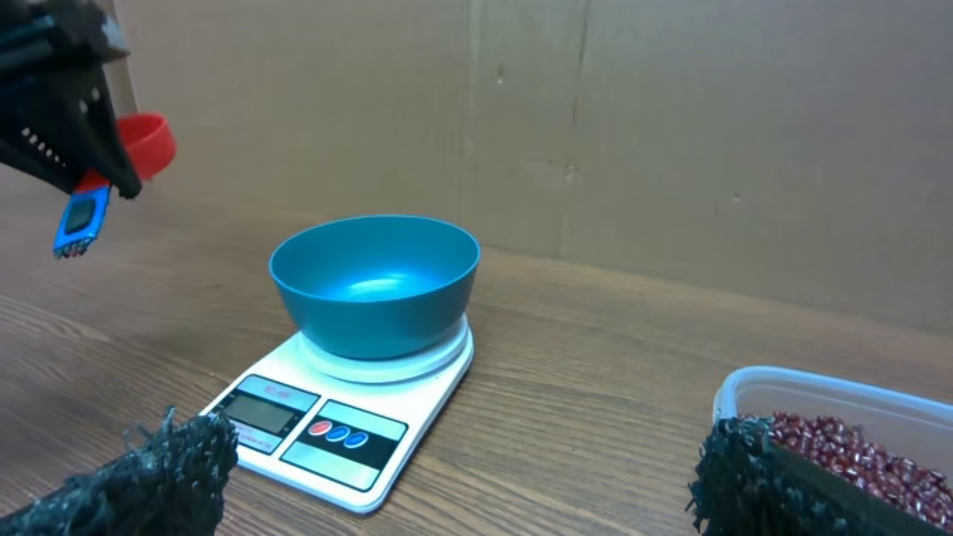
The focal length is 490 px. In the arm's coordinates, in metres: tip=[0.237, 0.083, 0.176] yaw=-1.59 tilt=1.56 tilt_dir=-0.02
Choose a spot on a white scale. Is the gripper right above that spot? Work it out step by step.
White scale: at (332, 414)
Going straight down, the gripper lands: below the picture
Error right in the picture ≈ -0.094 m
Error up in the picture ≈ 0.193 m
Picture right, in the arm's axes = (cos(yaw), sin(yaw)) = (cos(-1.59), sin(-1.59)) = (-0.019, -1.000)
Picture up, in the arm's axes = (-sin(yaw), cos(yaw)) = (1.000, -0.019)
Move = error right × picture right + error up × picture up = -0.094 × (-0.019, -1.000) + 0.193 × (1.000, -0.019) = (0.195, 0.090) m
New position = tip + move = (0.237, 0.083) + (0.195, 0.090) = (0.432, 0.173) m
Distance to move = √(0.195² + 0.090²) = 0.215 m
Lined up (within 0.02 m)? 0.215 ≥ 0.02, so no
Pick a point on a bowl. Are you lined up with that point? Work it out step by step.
Bowl: at (373, 273)
Going straight down, the gripper lands: below the picture
Error right in the picture ≈ -0.095 m
Error up in the picture ≈ 0.353 m
Picture right, in the arm's axes = (cos(yaw), sin(yaw)) = (cos(-1.59), sin(-1.59)) = (-0.019, -1.000)
Picture up, in the arm's axes = (-sin(yaw), cos(yaw)) = (1.000, -0.019)
Move = error right × picture right + error up × picture up = -0.095 × (-0.019, -1.000) + 0.353 × (1.000, -0.019) = (0.355, 0.088) m
New position = tip + move = (0.237, 0.083) + (0.355, 0.088) = (0.592, 0.171) m
Distance to move = √(0.355² + 0.088²) = 0.366 m
Lined up (within 0.02 m)? 0.366 ≥ 0.02, so no
